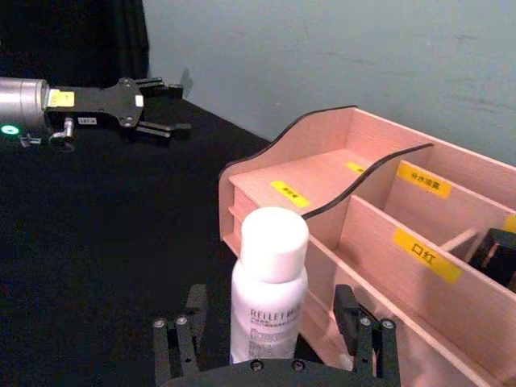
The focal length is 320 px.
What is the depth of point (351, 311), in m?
0.14
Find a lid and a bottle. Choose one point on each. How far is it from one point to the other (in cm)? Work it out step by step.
Lid: pixel (275, 233), depth ≈ 15.6 cm
Bottle: pixel (269, 284), depth ≈ 16.3 cm
Gap in the image plane ≈ 2.7 cm
Depth gap = 16.3 - 15.6 = 0.7 cm
Total distance = √(gap in the image plane² + depth gap²) = √(2.7² + 0.7²) = 2.8 cm
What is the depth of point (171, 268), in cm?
33.1
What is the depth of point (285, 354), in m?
0.20
